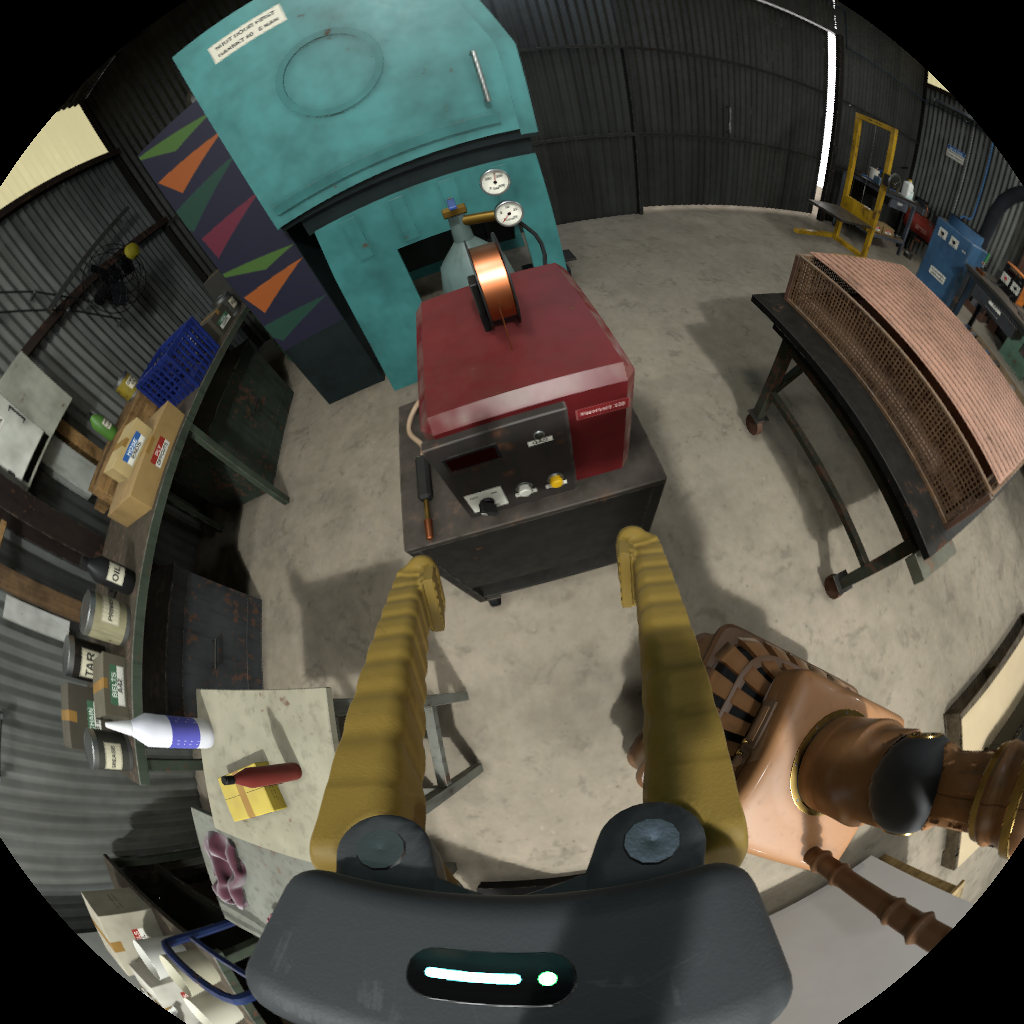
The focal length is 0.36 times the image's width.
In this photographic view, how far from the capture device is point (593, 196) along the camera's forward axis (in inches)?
95.97

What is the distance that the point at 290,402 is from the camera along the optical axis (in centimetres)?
228.2

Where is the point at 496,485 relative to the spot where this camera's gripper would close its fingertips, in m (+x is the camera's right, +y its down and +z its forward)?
(-0.039, -0.086, 0.425)

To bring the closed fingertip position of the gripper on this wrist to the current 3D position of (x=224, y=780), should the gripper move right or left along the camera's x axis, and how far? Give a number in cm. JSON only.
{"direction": "left", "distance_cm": 43.6}

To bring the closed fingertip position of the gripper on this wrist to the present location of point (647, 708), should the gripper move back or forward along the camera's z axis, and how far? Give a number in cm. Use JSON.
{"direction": "back", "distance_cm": 14.9}

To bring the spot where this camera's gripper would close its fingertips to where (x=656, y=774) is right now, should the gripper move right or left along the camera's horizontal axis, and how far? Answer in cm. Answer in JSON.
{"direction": "right", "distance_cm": 1.8}

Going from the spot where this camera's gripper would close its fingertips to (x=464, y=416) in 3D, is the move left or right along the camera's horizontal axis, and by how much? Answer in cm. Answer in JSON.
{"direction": "left", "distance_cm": 8.0}

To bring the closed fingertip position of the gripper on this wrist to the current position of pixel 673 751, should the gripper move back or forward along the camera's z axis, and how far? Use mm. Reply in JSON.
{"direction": "back", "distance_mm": 170}

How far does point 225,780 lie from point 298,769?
16.1cm

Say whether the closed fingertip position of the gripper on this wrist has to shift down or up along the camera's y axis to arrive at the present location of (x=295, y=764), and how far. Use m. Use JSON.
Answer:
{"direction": "down", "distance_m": 0.412}

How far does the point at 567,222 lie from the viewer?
2.684m

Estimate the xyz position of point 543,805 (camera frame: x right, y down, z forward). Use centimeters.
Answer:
(11.2, 104.0, 100.2)

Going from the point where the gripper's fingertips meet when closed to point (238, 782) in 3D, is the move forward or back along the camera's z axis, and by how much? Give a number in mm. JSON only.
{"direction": "forward", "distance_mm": 104}

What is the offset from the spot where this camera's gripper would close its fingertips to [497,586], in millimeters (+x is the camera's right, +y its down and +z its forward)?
(-60, 216, 1000)

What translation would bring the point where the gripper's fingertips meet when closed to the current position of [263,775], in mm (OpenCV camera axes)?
(-408, 382, 149)

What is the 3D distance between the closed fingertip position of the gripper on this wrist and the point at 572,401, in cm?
36.1

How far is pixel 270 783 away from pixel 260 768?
0.031 metres

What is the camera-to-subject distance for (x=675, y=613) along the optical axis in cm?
11.8

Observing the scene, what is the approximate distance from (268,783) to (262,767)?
0.029 metres

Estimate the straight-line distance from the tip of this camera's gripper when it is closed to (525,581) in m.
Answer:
1.007
